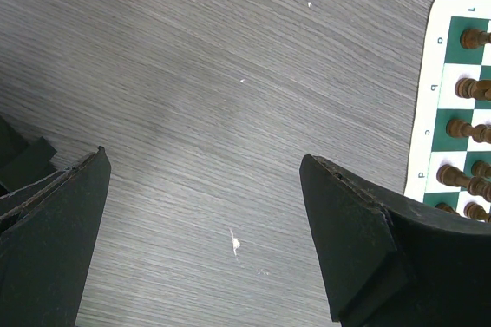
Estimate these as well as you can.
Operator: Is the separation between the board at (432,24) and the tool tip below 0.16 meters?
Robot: No
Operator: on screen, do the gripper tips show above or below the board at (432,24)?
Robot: Below
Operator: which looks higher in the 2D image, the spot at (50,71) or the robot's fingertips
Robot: The spot at (50,71)
